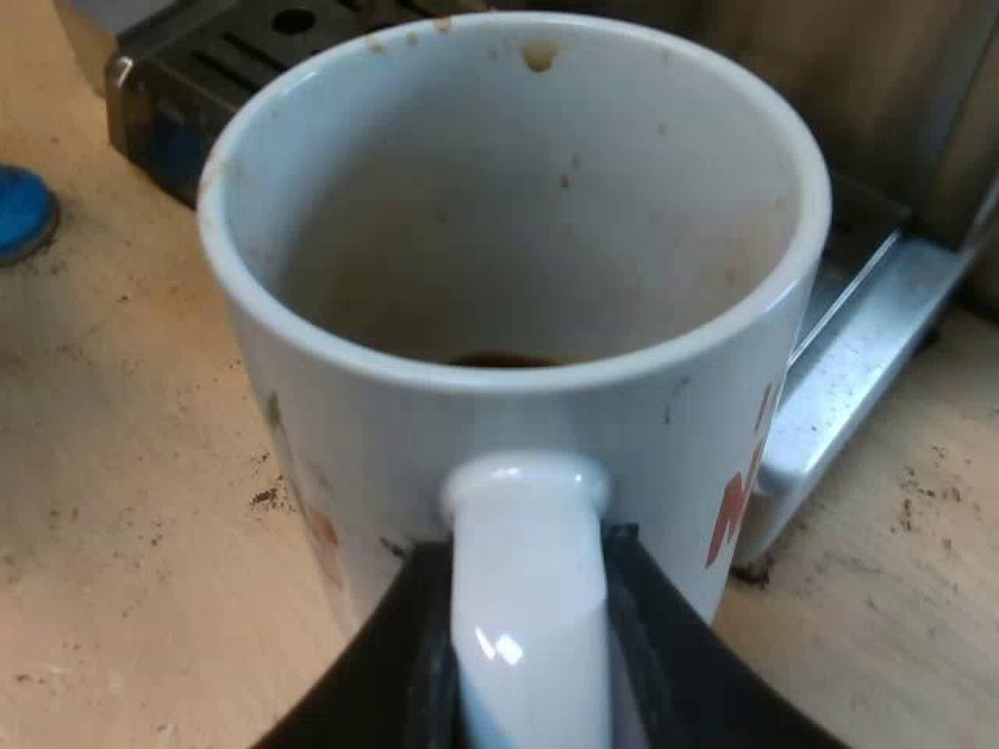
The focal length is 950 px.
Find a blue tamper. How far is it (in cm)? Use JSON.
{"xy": [19, 211], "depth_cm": 40.3}
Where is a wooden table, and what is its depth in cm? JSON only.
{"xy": [125, 515], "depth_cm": 34.1}
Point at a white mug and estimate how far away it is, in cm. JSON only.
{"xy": [375, 437], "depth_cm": 10.9}
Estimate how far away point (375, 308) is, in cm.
17.2
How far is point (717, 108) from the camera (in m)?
0.141
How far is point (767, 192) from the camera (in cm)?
13.6
